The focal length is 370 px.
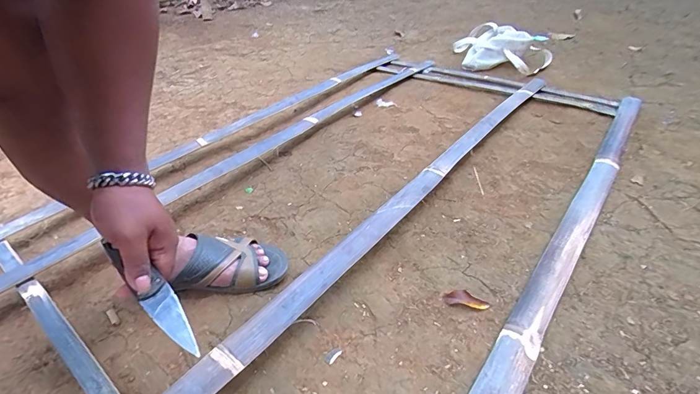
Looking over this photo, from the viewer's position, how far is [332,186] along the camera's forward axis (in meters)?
0.848

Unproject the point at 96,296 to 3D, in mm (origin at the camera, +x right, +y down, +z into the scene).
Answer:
(-443, 174, 646)

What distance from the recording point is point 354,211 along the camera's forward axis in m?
0.774

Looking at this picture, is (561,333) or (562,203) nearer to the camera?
(561,333)

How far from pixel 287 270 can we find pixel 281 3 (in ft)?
8.270

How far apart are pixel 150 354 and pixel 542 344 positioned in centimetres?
56.2

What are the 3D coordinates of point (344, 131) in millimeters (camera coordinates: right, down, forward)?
(-17, -189, 1058)

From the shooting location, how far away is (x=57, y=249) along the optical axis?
2.141 feet

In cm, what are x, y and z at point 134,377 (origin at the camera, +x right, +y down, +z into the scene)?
(-29.9, 25.1, 51.3)

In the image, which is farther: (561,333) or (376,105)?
(376,105)

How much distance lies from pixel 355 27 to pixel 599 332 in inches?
74.77

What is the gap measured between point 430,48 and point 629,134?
3.315 feet

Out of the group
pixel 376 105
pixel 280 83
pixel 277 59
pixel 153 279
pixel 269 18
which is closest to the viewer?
pixel 153 279

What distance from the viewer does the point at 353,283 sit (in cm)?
61.7

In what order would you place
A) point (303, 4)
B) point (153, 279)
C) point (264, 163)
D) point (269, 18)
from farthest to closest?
1. point (303, 4)
2. point (269, 18)
3. point (264, 163)
4. point (153, 279)

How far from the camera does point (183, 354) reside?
53.5 centimetres

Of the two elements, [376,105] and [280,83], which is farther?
[280,83]

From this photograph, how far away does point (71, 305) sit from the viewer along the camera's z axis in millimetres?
631

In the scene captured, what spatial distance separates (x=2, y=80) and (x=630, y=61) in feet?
6.522

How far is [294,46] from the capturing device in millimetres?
1801

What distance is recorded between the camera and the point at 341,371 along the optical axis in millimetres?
505

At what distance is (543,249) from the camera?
658 mm

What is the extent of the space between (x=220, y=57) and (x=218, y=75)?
21.9 cm
